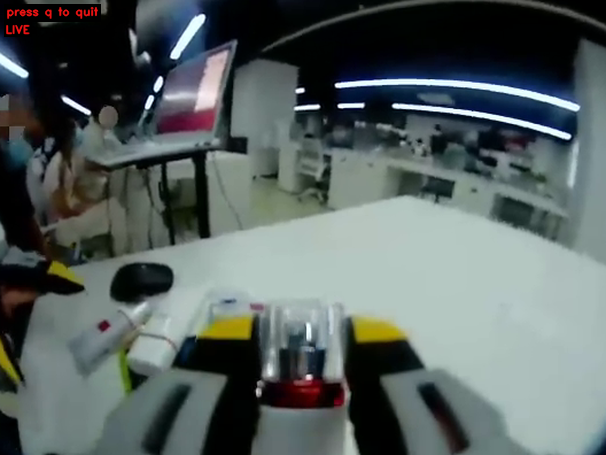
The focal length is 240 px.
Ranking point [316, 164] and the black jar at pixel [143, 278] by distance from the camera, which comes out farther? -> point [316, 164]
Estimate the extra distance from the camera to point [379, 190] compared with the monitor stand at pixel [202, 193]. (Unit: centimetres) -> roughly 194.8 centimeters
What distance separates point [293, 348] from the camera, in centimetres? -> roughly 9.1 centimeters
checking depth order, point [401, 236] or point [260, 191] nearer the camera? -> point [401, 236]
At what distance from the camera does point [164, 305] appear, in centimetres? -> roughly 23.8 centimeters
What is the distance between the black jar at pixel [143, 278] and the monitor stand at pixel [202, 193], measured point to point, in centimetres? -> roughly 47.4 centimeters
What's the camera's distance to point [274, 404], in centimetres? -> roughly 8.6 centimeters
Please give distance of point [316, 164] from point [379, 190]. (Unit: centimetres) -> roughly 121.0 centimeters
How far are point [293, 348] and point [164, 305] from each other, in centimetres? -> roughly 22.0 centimeters
